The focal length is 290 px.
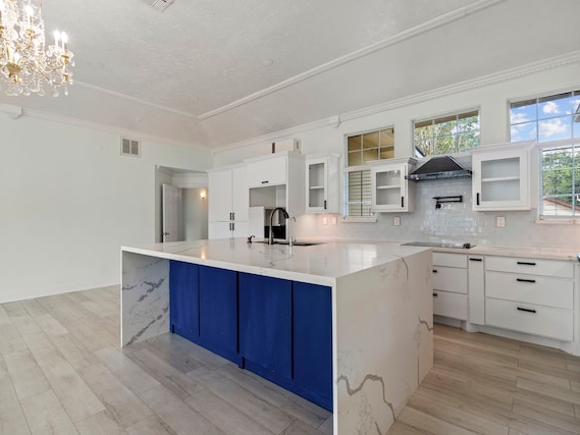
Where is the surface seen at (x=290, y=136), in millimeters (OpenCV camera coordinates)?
(16, -1499, 5347)

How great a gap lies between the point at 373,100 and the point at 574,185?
2538 mm

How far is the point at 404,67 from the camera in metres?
3.46

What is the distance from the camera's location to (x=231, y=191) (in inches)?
230

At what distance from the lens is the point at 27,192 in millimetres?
4560

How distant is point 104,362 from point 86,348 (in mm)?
416

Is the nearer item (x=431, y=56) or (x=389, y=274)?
(x=389, y=274)

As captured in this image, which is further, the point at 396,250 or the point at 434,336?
the point at 434,336

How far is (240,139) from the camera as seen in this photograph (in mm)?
6110

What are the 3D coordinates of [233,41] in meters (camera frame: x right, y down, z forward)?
(-0.63, -2.02, 3.36)

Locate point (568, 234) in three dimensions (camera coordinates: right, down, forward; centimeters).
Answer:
(282, 18, 280)

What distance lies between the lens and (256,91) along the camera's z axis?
456cm

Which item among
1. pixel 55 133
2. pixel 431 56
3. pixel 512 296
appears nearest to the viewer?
pixel 512 296

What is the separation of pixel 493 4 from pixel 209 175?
5275mm

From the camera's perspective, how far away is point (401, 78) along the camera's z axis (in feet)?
11.9

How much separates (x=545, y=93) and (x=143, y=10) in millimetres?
4249

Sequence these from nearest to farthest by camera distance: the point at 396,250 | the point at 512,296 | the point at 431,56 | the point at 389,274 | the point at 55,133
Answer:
the point at 389,274 < the point at 396,250 < the point at 512,296 < the point at 431,56 < the point at 55,133

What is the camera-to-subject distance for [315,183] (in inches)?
191

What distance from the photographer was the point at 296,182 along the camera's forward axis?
15.7 ft

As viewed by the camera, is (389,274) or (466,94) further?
(466,94)

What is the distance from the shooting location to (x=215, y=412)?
1.82m

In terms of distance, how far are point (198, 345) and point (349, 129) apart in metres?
3.65

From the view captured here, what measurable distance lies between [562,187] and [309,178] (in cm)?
322
